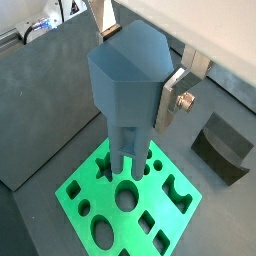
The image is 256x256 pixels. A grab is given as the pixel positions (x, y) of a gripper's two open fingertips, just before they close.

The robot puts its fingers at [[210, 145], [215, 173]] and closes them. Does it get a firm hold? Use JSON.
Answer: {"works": true}

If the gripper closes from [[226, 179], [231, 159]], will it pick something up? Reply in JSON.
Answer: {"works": true}

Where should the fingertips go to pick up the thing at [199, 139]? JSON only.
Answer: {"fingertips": [[189, 143], [213, 141]]}

